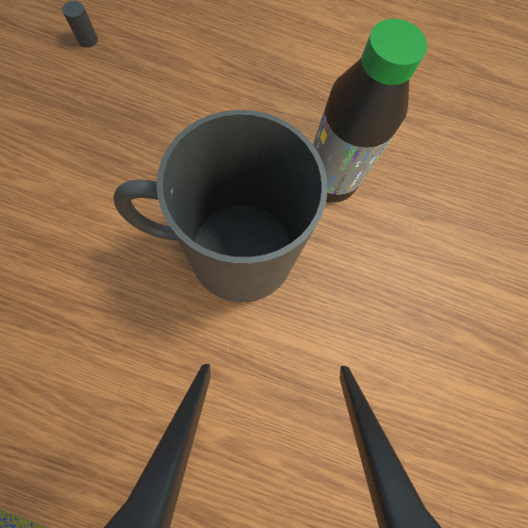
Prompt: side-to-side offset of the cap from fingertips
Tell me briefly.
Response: Roughly 6.9 inches to the left for the cap.

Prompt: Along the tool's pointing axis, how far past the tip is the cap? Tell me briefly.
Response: 9.6 inches from the fingertips.

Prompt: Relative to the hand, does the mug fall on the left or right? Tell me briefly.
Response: The mug? left.

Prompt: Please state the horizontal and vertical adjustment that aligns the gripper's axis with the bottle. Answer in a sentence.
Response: Go 2.1 inches to the right and 4.0 inches up.

